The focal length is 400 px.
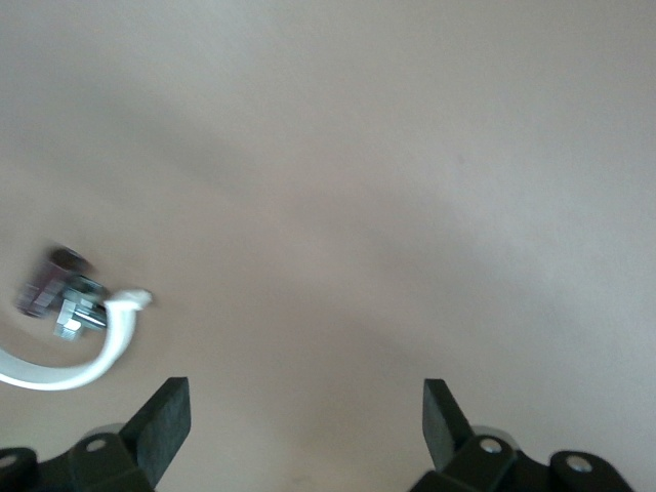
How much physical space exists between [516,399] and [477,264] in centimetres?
16.7

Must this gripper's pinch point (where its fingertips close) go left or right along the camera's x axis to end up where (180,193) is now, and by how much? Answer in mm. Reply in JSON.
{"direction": "left", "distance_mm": 119}

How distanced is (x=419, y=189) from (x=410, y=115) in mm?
63

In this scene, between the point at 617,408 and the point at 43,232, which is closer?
the point at 43,232

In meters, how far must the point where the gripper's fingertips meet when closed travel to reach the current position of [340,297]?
0.21

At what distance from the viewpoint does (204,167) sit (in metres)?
0.34

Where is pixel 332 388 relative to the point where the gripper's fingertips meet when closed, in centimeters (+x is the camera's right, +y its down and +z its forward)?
(1.2, 8.1, 24.6)

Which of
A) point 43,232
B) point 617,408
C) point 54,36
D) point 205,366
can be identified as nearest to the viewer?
point 54,36

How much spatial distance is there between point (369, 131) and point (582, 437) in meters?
0.41

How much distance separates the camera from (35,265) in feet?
1.17

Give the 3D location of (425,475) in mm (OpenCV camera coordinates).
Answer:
(21, 49, 86)

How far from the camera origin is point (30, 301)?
13.65 inches

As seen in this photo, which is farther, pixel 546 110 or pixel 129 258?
pixel 129 258

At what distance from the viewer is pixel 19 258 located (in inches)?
13.97

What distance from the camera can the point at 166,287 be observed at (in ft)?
1.21

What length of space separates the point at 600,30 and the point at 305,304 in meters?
0.33

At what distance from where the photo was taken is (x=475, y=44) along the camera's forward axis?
0.31 metres

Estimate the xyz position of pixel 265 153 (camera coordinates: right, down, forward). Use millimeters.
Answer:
(-55, -82, 333)

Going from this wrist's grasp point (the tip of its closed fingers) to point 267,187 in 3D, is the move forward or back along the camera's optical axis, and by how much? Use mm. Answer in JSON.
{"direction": "forward", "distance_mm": 178}

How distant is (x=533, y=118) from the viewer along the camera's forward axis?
33.2 cm

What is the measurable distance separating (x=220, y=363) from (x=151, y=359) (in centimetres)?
6.8

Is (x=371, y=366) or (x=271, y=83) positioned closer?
(x=271, y=83)

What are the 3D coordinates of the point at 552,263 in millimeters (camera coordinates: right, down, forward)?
(211, 13, 375)

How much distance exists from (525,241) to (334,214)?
0.18 m

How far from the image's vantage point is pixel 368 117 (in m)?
0.33

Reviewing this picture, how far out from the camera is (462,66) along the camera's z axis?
1.039ft

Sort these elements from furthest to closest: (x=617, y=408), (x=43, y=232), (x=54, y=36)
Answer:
(x=617, y=408)
(x=43, y=232)
(x=54, y=36)
